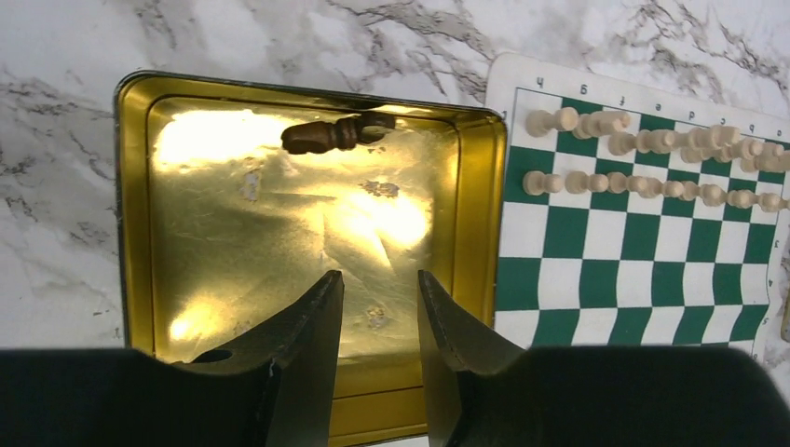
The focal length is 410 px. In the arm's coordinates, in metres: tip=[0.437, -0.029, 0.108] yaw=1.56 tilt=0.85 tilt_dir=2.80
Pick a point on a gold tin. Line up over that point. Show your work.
Gold tin: pixel (248, 216)
Going straight down, the gripper lands at: (331, 250)
Error right in the image ≈ -0.044 m
Error up in the image ≈ 0.021 m
Image right, in the arm's axes = (cos(yaw), sin(yaw)) = (cos(1.56), sin(1.56)) = (0.011, 1.000)
Image up, in the arm's axes = (-sin(yaw), cos(yaw)) = (-1.000, 0.011)
Move = error right * image right + error up * image up = -0.044 * (0.011, 1.000) + 0.021 * (-1.000, 0.011) = (-0.021, -0.044) m
New position = tip + move = (0.437, -0.029) + (-0.021, -0.044) = (0.416, -0.073) m
Length of the move = sqrt((-0.021)^2 + (-0.044)^2) = 0.049 m
Lined up already (within 0.02 m)? 0.049 >= 0.02, so no
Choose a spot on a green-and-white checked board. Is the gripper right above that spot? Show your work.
Green-and-white checked board: pixel (632, 270)
Going straight down, the gripper lands at: (331, 250)
Error right in the image ≈ 0.235 m
Error up in the image ≈ -0.026 m
Image right, in the arm's axes = (cos(yaw), sin(yaw)) = (cos(1.56), sin(1.56)) = (0.011, 1.000)
Image up, in the arm's axes = (-sin(yaw), cos(yaw)) = (-1.000, 0.011)
Move = error right * image right + error up * image up = 0.235 * (0.011, 1.000) + (-0.026) * (-1.000, 0.011) = (0.029, 0.235) m
New position = tip + move = (0.437, -0.029) + (0.029, 0.235) = (0.466, 0.206) m
Length of the move = sqrt(0.029^2 + 0.235^2) = 0.237 m
Lined up (within 0.02 m)? 0.237 >= 0.02, so no
